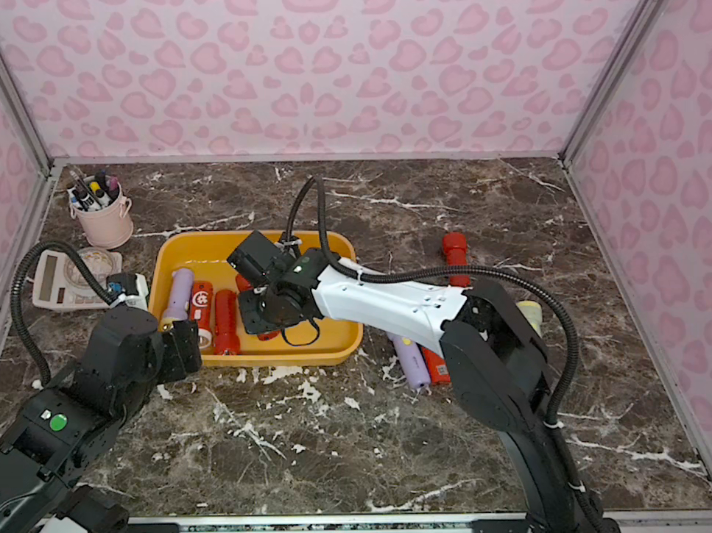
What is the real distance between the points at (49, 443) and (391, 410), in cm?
54.8
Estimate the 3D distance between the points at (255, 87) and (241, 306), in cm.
49.5
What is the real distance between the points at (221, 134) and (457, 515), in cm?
83.7
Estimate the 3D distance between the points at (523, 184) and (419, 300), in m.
0.730
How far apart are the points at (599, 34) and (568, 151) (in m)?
0.291
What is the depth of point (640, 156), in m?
1.052
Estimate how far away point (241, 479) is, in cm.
81.5
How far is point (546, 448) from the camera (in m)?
0.583
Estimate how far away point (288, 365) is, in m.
0.921
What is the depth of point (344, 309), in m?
0.648
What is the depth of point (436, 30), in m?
1.032
